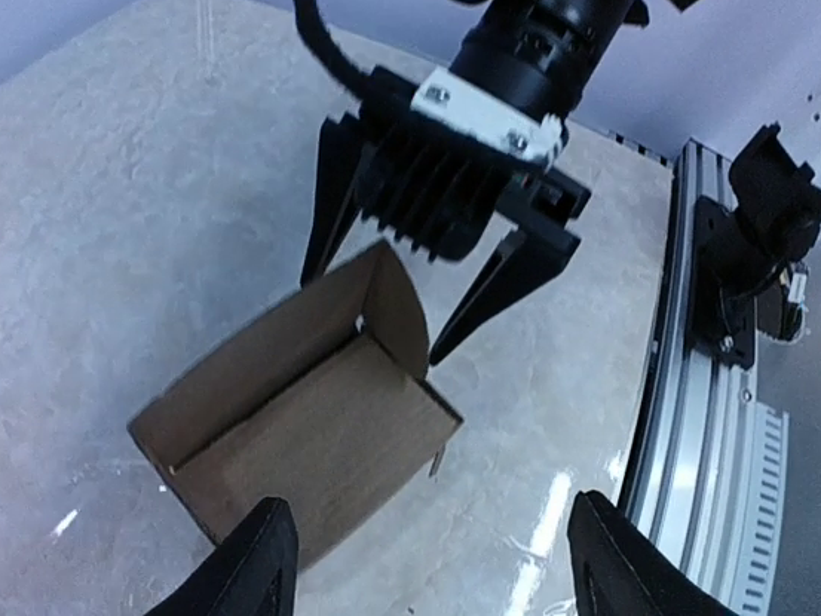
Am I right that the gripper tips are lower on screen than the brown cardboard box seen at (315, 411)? yes
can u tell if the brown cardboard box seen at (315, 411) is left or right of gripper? left
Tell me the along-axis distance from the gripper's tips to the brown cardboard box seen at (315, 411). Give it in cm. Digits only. 9.1
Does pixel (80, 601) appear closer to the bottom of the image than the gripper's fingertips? yes
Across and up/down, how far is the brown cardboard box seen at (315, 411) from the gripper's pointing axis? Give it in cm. 4.4 to the left / 5.5 down
